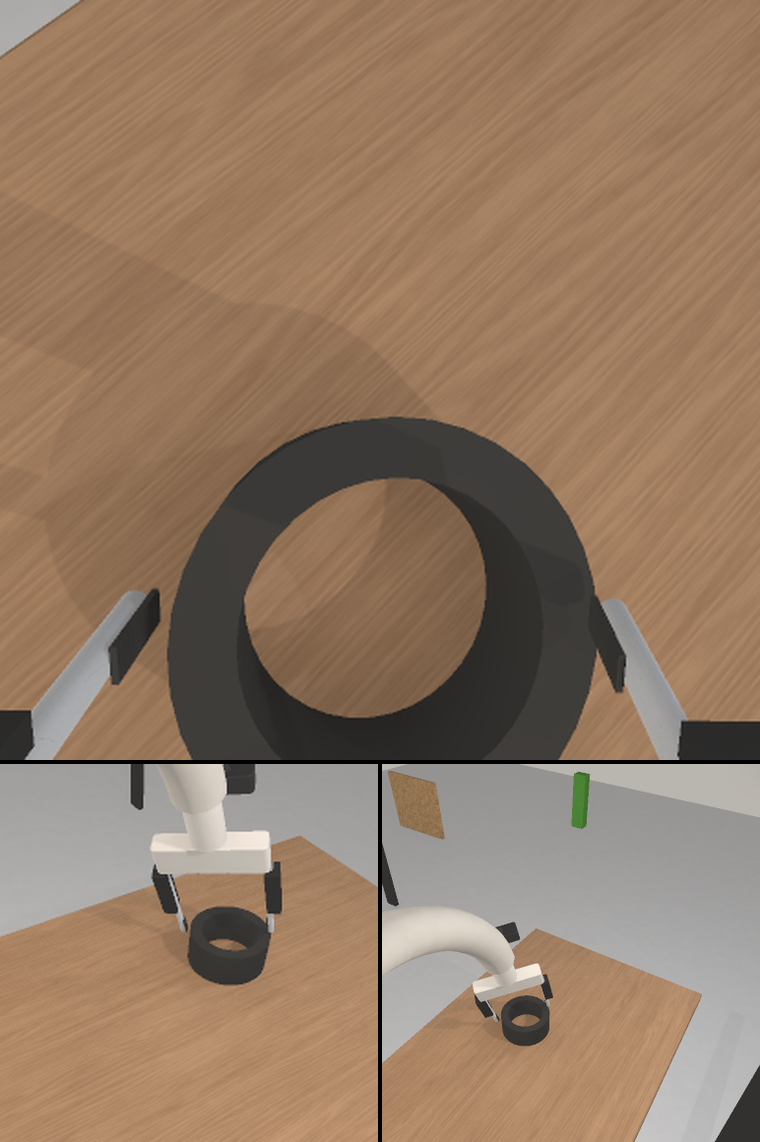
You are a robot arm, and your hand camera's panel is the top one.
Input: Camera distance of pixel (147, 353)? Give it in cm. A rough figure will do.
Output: 21cm
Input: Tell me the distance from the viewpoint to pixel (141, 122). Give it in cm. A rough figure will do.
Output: 22cm
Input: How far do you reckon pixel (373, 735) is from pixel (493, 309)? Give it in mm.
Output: 136mm
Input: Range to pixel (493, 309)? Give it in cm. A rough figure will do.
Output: 23cm
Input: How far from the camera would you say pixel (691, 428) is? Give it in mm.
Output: 237mm
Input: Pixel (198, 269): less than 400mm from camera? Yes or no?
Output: yes
